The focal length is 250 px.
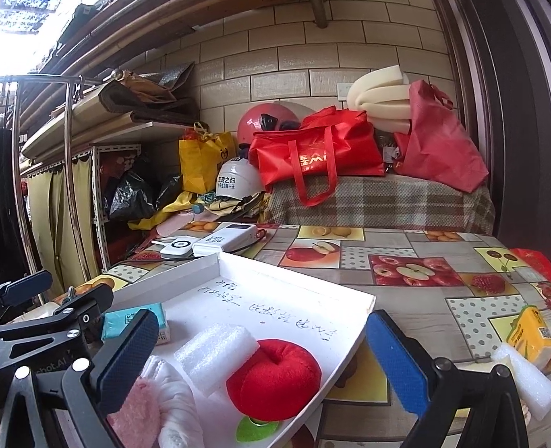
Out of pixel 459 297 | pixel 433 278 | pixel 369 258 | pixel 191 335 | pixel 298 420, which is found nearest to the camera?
pixel 298 420

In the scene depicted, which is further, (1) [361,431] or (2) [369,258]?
(2) [369,258]

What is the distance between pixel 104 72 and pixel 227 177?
1.34 metres

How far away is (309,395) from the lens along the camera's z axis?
12.8 cm

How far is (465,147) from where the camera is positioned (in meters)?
0.54

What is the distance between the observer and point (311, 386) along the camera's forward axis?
0.435ft

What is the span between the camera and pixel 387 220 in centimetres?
68.6

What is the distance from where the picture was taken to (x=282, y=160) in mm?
729

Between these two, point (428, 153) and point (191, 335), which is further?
point (428, 153)

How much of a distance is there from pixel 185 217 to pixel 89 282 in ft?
1.94

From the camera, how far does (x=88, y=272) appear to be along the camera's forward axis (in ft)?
2.45

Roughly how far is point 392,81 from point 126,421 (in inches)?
35.58

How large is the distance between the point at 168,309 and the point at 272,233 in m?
0.35

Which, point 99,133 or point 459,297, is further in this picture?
point 99,133

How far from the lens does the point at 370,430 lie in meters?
0.13

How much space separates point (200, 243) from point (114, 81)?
2.258 ft

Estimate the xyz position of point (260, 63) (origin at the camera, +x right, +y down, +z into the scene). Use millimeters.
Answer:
(-60, -761, 995)

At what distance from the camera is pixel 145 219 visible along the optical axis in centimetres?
102.6

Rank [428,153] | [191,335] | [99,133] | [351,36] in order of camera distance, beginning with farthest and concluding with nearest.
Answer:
[351,36]
[99,133]
[428,153]
[191,335]

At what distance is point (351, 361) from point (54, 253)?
1.63 m

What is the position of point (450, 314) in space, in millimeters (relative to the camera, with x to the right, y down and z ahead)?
(228, 111, 245)

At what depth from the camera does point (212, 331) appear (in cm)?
15.5

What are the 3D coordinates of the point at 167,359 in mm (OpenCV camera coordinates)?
(-105, 131, 199)
